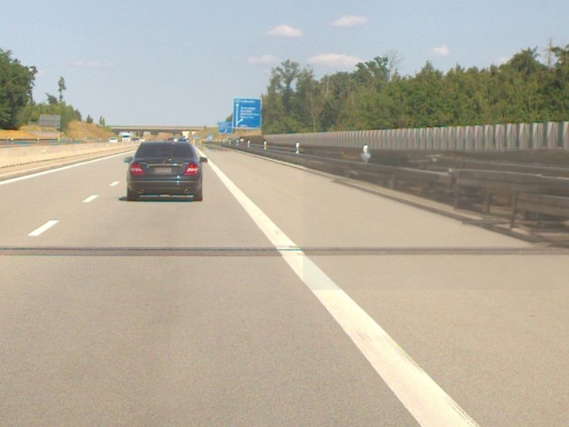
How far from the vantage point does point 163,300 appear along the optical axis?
20.4 metres

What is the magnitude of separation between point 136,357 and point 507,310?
5.06 m

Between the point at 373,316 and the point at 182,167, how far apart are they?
31.2 metres

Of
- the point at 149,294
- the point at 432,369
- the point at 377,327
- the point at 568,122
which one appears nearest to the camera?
the point at 432,369

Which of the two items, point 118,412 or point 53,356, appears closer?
point 118,412

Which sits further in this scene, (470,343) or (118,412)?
(470,343)

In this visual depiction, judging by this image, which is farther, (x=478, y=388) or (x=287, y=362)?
(x=287, y=362)

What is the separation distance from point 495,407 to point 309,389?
1305 mm

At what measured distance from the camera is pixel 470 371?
14754 mm

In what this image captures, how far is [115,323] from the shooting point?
18.3 m

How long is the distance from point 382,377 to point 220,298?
6.63 m

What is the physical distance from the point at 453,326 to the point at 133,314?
278 centimetres

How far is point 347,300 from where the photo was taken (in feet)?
68.5

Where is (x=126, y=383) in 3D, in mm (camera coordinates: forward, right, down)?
(14143, -985, 1055)

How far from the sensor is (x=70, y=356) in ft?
51.1

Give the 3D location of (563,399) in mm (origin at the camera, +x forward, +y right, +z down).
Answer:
(13331, 1626, 1078)

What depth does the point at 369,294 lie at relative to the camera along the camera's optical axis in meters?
21.4

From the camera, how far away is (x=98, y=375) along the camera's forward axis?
47.3 ft

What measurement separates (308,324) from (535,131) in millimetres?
35590

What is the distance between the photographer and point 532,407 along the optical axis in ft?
42.0

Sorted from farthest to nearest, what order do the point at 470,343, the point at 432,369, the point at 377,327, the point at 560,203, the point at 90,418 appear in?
the point at 560,203, the point at 377,327, the point at 470,343, the point at 432,369, the point at 90,418

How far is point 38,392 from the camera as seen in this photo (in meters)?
13.5

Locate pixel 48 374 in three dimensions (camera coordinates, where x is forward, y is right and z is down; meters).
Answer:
(14.39, -1.50, 1.02)
